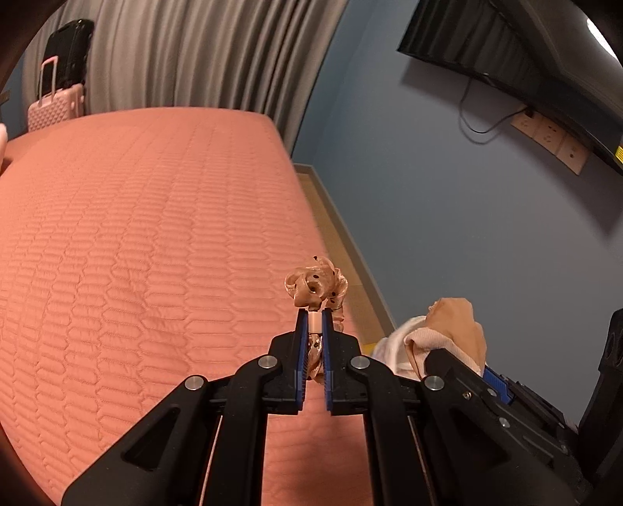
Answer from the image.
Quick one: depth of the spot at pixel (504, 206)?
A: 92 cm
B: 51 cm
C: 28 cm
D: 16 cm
B
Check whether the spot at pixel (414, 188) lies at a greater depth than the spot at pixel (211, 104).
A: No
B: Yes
A
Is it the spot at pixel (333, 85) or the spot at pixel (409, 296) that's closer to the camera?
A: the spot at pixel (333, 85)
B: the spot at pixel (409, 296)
B
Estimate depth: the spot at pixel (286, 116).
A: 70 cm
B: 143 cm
B
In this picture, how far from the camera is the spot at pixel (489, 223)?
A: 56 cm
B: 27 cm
A
